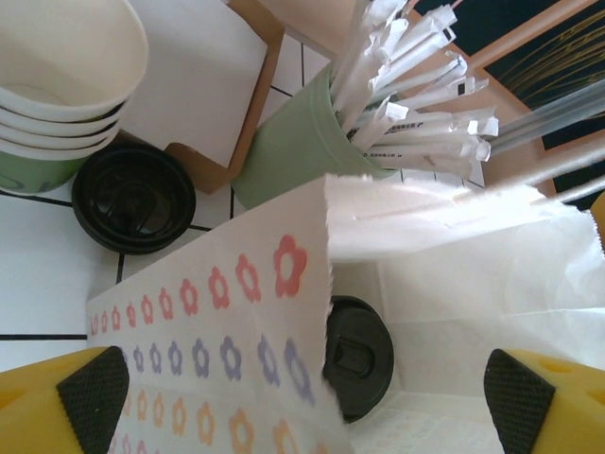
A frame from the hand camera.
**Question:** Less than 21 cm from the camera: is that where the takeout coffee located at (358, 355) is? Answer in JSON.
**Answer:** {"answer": false}

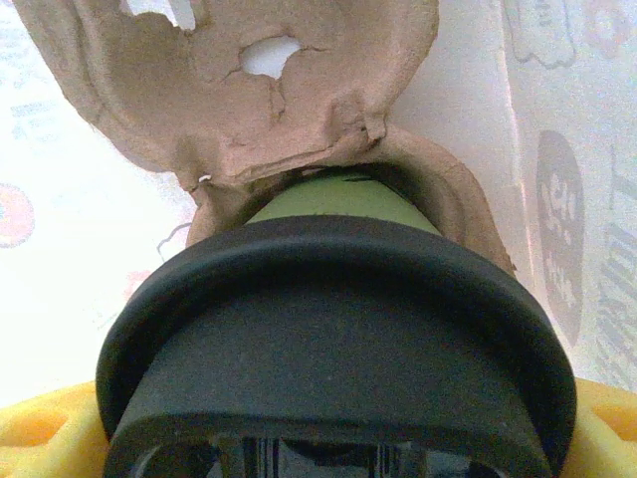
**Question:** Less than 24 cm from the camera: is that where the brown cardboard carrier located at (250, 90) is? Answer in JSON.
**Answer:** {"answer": true}

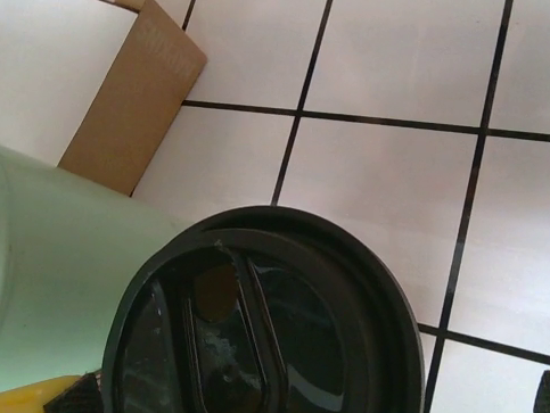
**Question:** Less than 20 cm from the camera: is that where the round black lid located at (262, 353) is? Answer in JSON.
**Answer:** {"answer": true}

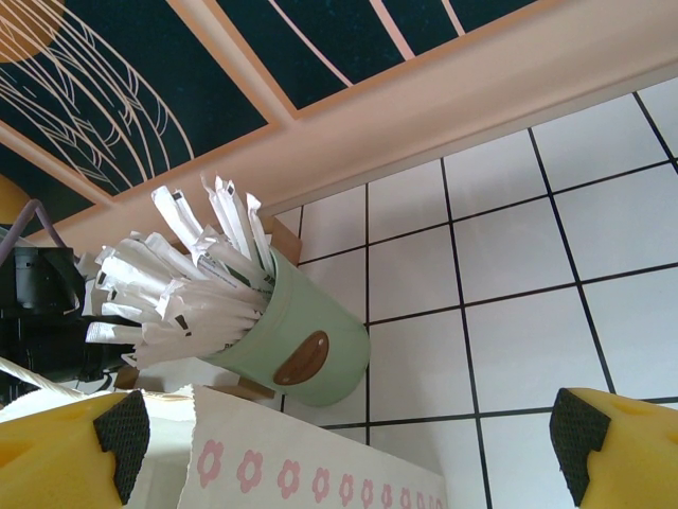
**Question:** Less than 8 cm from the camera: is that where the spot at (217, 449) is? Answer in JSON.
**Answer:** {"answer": false}

